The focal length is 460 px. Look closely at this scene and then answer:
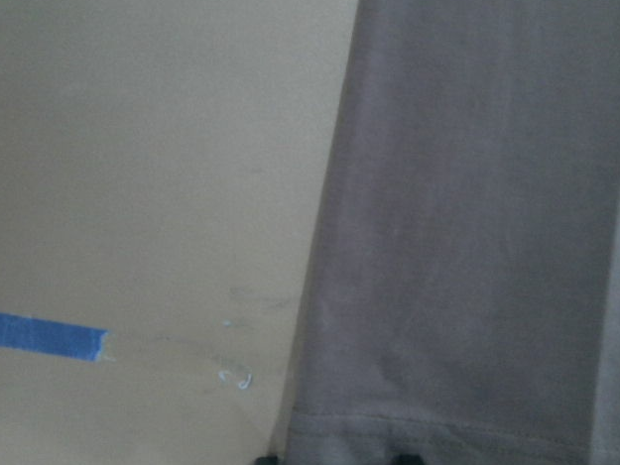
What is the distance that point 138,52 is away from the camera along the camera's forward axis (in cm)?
15.1

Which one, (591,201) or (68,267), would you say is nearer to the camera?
(68,267)

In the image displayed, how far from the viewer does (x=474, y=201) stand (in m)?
0.164

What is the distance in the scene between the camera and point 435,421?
0.526 ft

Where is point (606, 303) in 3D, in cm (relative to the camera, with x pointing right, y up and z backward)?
(10.8, -2.6, -16.8)

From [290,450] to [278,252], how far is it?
0.065 m

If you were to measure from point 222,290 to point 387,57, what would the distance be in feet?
0.323

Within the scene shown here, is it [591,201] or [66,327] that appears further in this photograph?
[591,201]

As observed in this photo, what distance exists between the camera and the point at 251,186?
0.154 m

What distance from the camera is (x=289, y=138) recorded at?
0.156 metres

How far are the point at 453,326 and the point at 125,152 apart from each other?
125 mm

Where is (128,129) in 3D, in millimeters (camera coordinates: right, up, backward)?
(-59, 34, -150)

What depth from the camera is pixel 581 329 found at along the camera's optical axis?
16.6 centimetres

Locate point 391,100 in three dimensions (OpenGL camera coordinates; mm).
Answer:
(28, 46, -162)

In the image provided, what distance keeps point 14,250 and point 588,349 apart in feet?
0.650

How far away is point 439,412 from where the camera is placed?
0.160 meters

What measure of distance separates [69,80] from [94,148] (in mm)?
23

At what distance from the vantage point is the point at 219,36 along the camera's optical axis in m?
0.155

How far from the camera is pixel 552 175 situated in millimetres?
167

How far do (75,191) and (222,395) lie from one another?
0.081m
